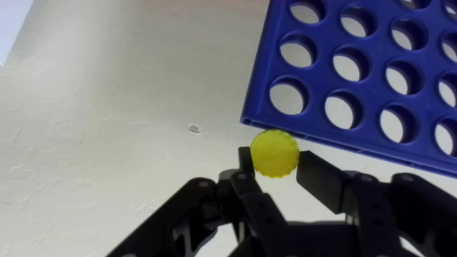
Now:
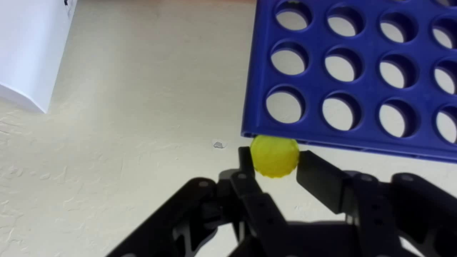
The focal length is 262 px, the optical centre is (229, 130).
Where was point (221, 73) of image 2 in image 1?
[207, 53]
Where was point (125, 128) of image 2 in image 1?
[92, 96]
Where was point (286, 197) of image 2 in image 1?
hidden
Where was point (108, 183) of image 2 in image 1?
[64, 154]
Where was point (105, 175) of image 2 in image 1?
[63, 145]
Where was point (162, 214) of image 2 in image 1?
on the gripper
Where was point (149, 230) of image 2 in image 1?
on the gripper
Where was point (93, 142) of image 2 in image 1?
[54, 108]
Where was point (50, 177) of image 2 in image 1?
out of view
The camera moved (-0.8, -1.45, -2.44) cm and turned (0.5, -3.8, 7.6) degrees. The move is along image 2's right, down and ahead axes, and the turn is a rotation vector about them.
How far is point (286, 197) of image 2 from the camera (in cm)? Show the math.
Same point in image 1: hidden, so can't triangulate
Estimated depth ≈ 35.1 cm
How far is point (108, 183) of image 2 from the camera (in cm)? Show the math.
Same point in image 1: (64, 154)
Lens distortion: small
Without the rotation = (64, 154) rotated by (-0.5, 3.8, -7.6) degrees = (92, 175)
Shift in x = 92 - 108 = -16 px
Pixels from centre = 92 - 229 = -137 px
Depth = (focal length · move right - pixels from centre · move ahead) / shift = (262 · (-0.8) - (-137) · (-2.44)) / (-16) = (-209.6 - 334.28) / (-16) = -543.88 / (-16) = 34.0 cm
